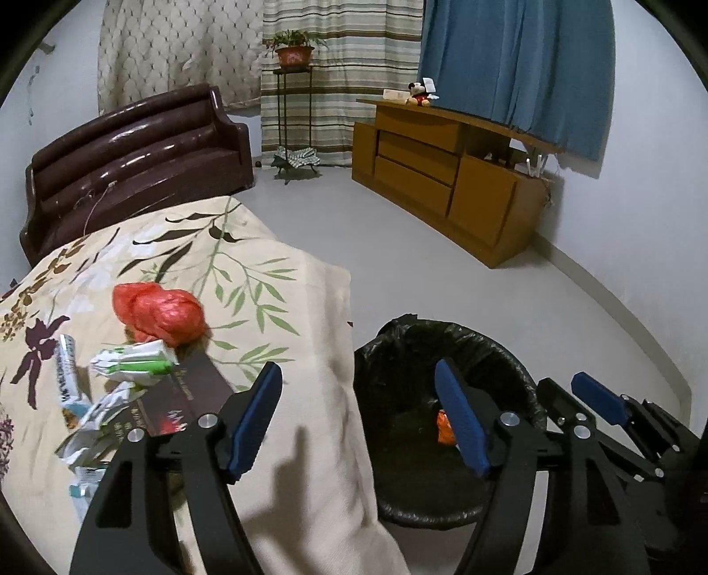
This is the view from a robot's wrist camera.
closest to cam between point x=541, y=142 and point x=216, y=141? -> Point x=541, y=142.
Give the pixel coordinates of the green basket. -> Green basket not found.
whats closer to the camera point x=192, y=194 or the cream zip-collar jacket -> Not in view.
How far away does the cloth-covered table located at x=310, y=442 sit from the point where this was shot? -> 0.13 m.
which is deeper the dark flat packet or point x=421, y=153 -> Point x=421, y=153.
